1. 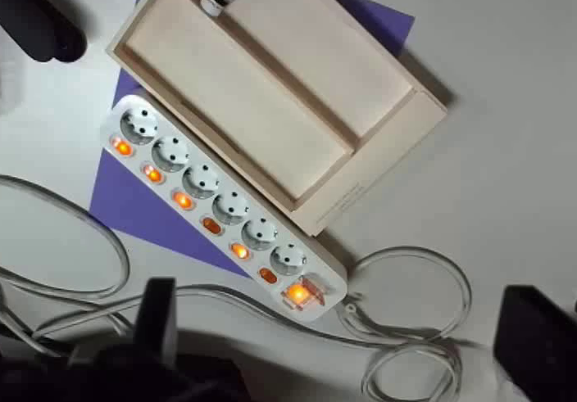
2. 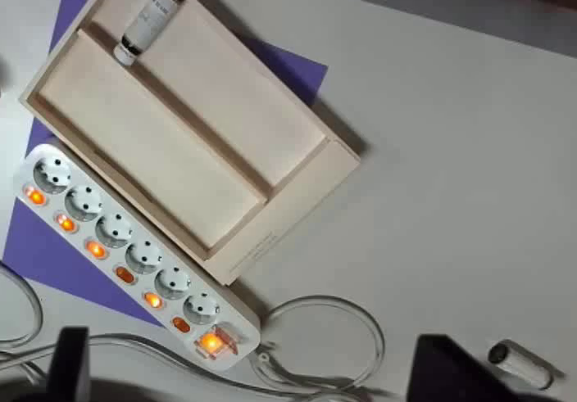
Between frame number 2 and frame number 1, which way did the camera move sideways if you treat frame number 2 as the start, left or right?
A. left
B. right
A. left
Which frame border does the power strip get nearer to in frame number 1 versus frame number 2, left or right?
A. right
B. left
A. right
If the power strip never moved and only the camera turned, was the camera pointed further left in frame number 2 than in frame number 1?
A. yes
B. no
B. no
